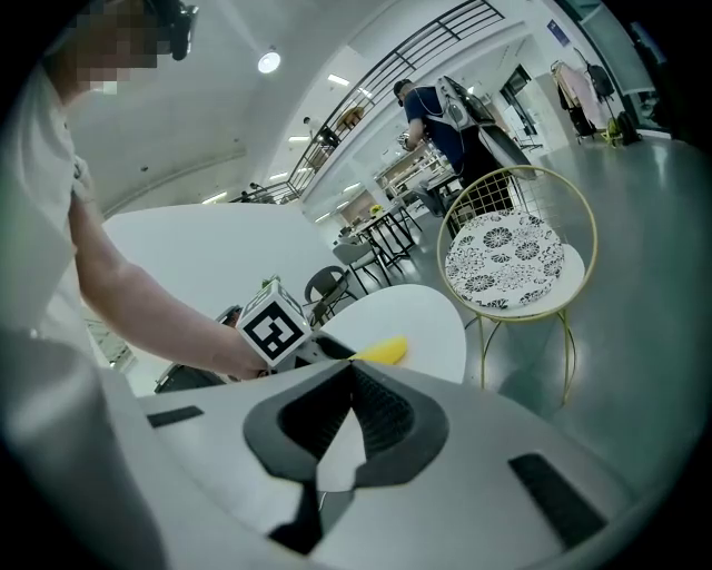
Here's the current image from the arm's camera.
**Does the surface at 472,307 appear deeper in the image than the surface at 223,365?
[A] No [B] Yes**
B

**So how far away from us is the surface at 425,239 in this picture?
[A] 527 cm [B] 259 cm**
B

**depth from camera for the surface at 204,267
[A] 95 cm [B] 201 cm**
B

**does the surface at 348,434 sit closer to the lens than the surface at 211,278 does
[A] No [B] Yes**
B

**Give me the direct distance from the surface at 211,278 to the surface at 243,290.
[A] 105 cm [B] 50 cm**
B

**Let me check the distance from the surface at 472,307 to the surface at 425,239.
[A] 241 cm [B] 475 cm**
A

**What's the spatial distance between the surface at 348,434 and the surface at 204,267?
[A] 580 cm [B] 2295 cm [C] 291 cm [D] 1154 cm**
C

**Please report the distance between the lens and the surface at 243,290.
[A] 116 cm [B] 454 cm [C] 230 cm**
C

